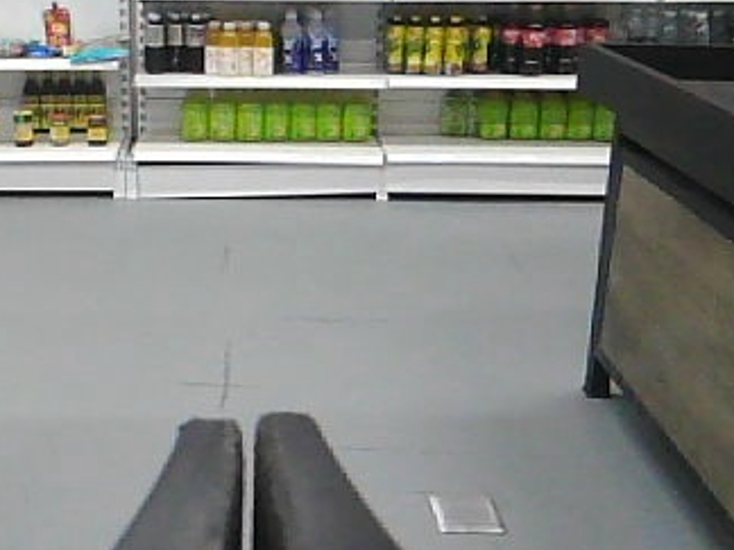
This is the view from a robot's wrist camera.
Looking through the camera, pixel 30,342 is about 2.6 m away.
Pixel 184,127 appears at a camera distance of 4.0 m.
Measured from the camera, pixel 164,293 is 3.0 m away.
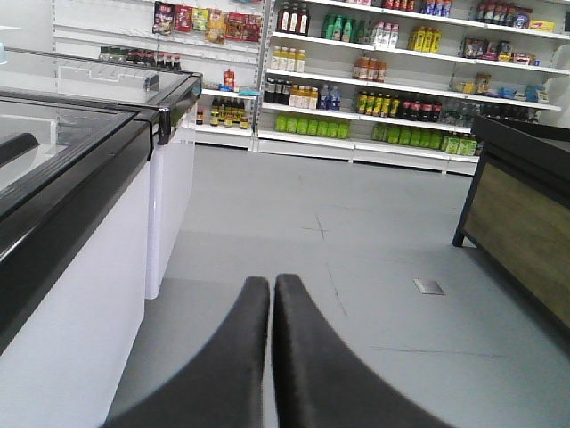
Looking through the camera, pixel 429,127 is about 4.0 m away.
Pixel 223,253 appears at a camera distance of 2.1 m.
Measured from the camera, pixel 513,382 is 1.5 m away.
